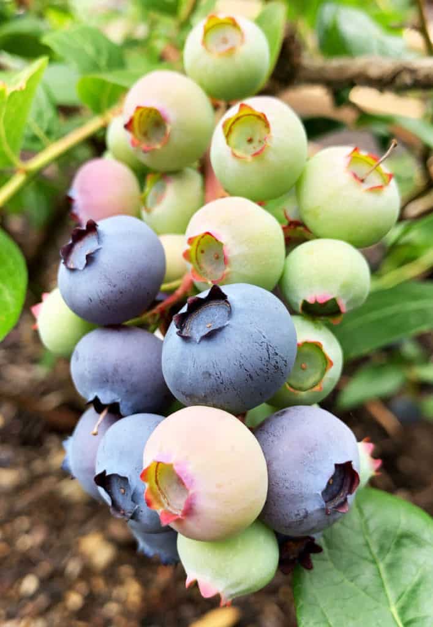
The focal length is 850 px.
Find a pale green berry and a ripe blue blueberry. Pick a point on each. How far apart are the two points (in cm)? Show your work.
Pale green berry: pixel (259, 149), depth ~ 10.9 cm
Ripe blue blueberry: pixel (229, 348), depth ~ 9.1 cm
Gap in the image plane ~ 2.5 cm
Depth gap = 10.9 - 9.1 = 1.8 cm
Straight-line distance = sqrt(gap in the image plane**2 + depth gap**2) = sqrt(2.5**2 + 1.8**2) = 3.1 cm
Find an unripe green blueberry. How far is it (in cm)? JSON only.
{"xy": [204, 473], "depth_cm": 8.8}
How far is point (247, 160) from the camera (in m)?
0.109
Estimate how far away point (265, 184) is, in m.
0.110
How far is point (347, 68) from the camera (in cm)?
16.3
